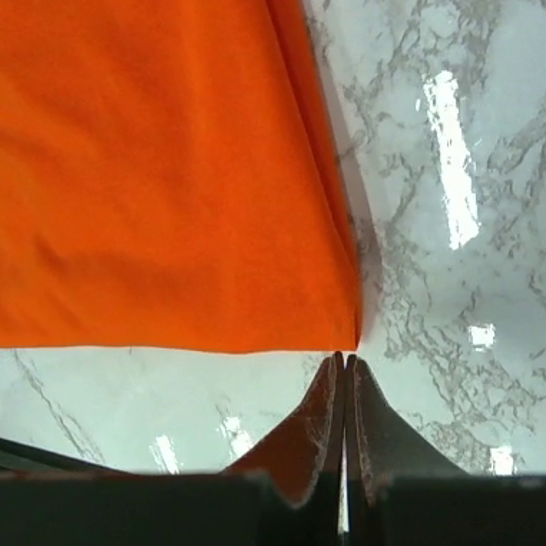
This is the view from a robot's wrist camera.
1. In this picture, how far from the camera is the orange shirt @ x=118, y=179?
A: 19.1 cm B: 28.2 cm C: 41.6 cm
A
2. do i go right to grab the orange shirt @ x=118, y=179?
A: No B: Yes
A
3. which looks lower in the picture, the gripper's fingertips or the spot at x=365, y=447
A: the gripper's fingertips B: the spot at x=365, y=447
B
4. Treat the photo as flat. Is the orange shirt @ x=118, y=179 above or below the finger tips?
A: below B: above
B
